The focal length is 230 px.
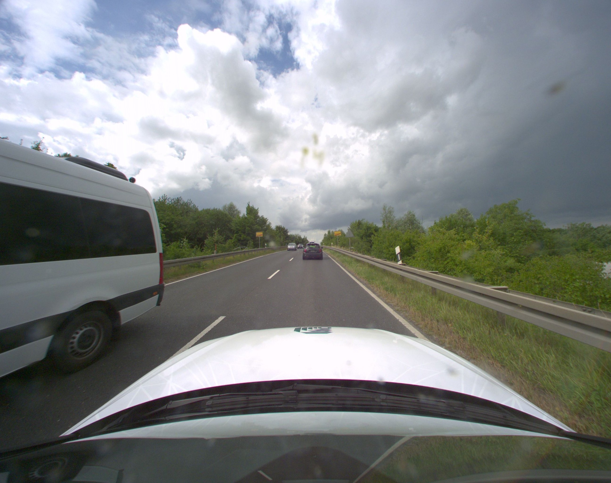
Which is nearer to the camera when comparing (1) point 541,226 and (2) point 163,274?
(2) point 163,274

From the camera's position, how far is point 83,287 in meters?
2.78

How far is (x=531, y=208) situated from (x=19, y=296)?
110 feet

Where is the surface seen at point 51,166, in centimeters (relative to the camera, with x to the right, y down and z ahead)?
(-295, -83, 261)

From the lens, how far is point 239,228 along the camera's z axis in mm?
37377

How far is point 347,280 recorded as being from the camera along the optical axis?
353 inches

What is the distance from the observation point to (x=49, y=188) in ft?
8.41

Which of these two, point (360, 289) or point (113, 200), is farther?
point (360, 289)

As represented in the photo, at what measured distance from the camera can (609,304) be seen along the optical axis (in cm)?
399

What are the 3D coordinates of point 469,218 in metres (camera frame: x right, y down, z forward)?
(14.80, -1.94, 21.21)

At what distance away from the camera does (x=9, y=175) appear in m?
2.20

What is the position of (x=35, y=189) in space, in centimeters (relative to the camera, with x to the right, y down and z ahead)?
(-289, -52, 241)

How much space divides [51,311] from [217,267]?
38.2 feet

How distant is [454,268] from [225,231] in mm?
37880

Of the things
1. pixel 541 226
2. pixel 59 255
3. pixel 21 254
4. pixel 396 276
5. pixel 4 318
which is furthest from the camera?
pixel 541 226

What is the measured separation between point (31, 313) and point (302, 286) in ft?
20.3

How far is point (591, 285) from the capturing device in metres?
4.39

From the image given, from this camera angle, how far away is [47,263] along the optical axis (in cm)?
243

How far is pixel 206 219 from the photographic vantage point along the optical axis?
3712 centimetres

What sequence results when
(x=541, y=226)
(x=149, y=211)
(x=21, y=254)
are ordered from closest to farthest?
(x=21, y=254) < (x=149, y=211) < (x=541, y=226)

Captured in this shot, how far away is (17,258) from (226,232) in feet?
124

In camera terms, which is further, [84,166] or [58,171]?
[84,166]

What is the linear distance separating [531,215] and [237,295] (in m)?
30.0
